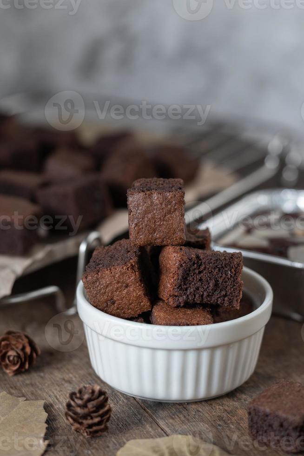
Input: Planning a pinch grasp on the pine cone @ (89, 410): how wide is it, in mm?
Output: 20 mm.
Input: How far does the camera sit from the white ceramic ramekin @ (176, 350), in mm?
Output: 376 mm.
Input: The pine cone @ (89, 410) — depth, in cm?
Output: 37.0 cm.
